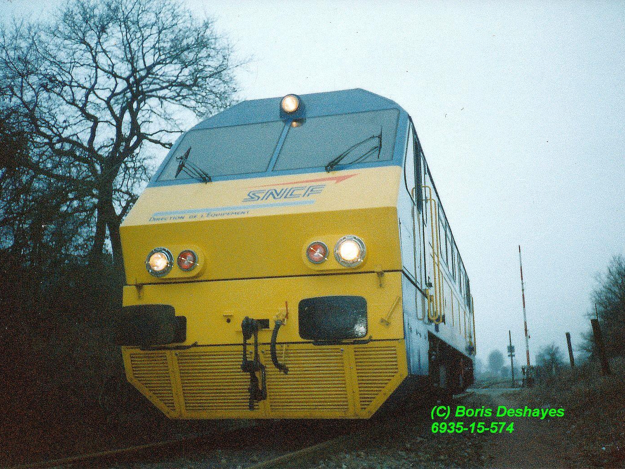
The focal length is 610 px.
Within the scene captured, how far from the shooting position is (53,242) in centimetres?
867

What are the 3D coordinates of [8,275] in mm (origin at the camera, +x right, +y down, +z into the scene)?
(-3670, 495, 7249)

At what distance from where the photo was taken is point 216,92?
1417 cm

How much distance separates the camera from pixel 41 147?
978 centimetres

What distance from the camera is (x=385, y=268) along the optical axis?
177 inches

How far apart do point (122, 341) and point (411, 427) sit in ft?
13.2

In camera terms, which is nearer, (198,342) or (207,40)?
(198,342)

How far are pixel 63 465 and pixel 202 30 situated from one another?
37.7 ft

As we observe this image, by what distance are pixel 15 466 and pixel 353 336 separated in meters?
2.62

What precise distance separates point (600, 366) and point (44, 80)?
15.6 meters

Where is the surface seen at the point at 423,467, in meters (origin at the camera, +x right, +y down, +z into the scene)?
(0.87, 1.84, 4.79)

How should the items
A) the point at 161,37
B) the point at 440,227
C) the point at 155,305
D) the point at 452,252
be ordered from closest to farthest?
1. the point at 155,305
2. the point at 440,227
3. the point at 452,252
4. the point at 161,37

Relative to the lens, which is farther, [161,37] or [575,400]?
[161,37]

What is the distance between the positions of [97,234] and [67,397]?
4.53 metres

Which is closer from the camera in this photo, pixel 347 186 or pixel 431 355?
pixel 347 186

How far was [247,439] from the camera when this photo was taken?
6.08 m

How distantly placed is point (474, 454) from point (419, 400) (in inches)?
93.7

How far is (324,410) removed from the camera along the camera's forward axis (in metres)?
4.67

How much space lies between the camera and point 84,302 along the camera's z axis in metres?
9.51

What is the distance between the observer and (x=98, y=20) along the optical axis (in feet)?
42.0

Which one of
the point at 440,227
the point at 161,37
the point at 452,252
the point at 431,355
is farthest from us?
the point at 161,37

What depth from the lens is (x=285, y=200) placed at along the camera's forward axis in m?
4.94

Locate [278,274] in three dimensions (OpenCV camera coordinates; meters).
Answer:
(-0.27, 0.31, 4.73)
